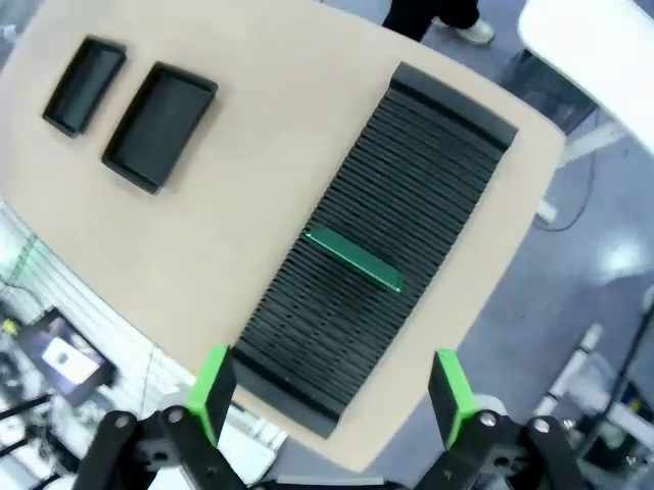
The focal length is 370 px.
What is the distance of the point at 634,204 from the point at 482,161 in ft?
4.790

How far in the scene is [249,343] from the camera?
485 mm

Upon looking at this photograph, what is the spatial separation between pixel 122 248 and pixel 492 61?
1.497m

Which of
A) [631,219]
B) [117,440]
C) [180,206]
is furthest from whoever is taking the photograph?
[631,219]

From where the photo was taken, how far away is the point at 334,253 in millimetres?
465

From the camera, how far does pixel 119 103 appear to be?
53.2 centimetres

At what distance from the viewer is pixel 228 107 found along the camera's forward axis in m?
0.507

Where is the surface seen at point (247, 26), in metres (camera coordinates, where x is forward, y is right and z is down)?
(0.501, -0.127, -0.369)

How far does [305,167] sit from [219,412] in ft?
1.381

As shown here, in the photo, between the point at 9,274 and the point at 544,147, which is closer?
the point at 544,147

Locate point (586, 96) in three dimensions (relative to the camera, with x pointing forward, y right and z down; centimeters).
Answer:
(87.3, 82.3, -50.1)

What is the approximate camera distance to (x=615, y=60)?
1.426 ft

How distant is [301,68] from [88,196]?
42.0cm

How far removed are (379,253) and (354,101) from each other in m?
0.218

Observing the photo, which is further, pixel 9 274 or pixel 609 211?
pixel 609 211

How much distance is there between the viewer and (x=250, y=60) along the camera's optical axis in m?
0.502

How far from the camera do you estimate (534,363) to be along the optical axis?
4.361ft

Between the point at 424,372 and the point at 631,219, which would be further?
the point at 631,219

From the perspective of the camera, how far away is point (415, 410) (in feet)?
4.576

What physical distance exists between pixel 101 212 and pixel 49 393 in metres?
0.531

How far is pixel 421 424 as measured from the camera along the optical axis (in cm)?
139.4

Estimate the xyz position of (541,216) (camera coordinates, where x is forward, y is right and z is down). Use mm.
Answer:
(1312, 876, -153)

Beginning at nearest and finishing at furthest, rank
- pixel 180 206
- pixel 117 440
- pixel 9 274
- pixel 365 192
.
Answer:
pixel 117 440
pixel 365 192
pixel 180 206
pixel 9 274
